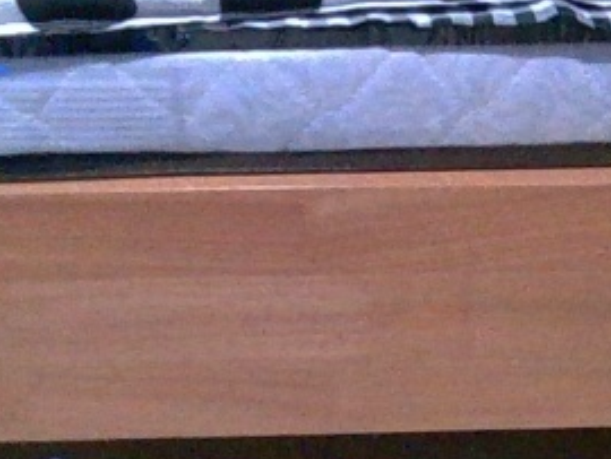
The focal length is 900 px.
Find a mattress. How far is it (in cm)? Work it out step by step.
Position in the image: (551, 93)
Edges: (365, 49), (367, 148)
Apparent size = sqrt((367 - 365)**2 + (148 - 49)**2) = 99 px
Real size ~ 5.0 cm
Distance = focal length * real size / apparent size = 900 * 5.0 / 99 = 45.5 cm
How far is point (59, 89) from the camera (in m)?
0.441
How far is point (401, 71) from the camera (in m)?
0.449
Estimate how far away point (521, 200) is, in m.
0.461
